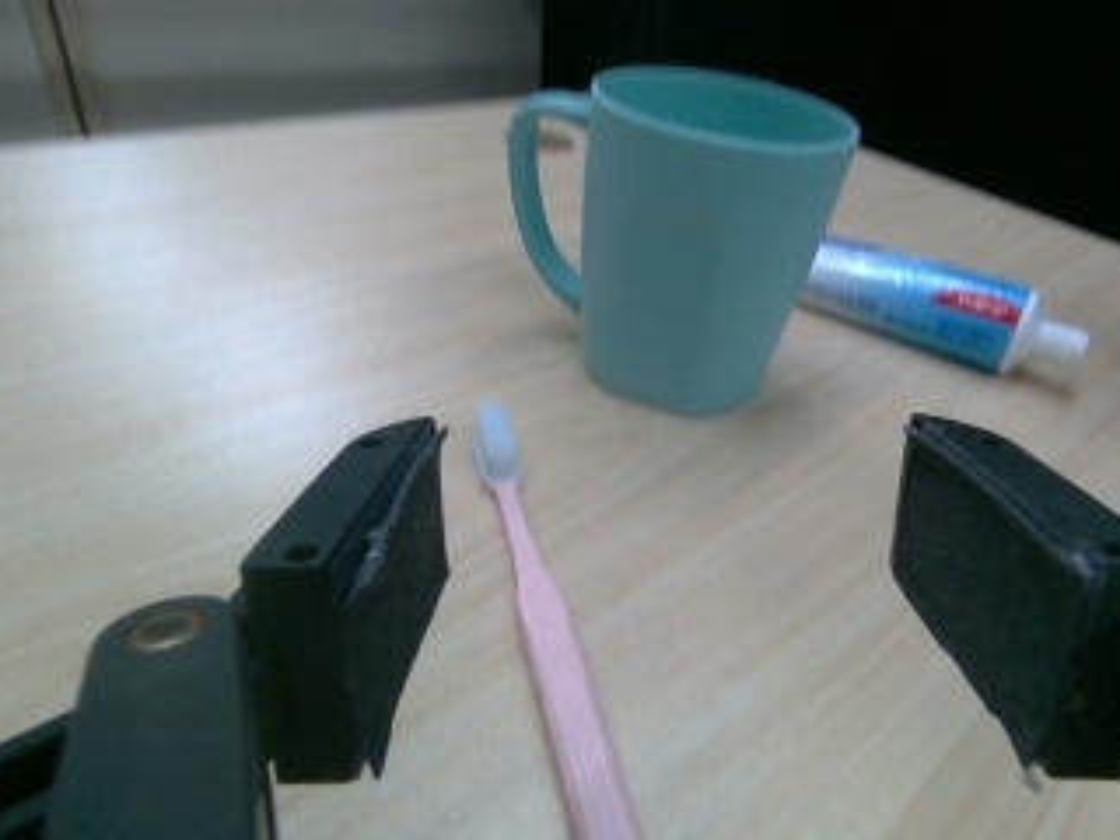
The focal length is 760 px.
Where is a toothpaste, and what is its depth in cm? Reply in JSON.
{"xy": [939, 306], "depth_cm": 32.7}
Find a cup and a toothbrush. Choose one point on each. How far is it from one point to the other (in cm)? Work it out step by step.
Cup: at (705, 239), depth: about 23.0 cm
Toothbrush: at (547, 638), depth: about 18.8 cm
Gap in the image plane: about 11.8 cm
Depth gap = 23.0 - 18.8 = 4.2 cm
Straight-line distance = sqrt(gap in the image plane^2 + depth gap^2) = sqrt(11.8^2 + 4.2^2) = 12.5 cm
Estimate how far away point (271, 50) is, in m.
1.373
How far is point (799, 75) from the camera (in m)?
1.098
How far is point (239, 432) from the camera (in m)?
0.237
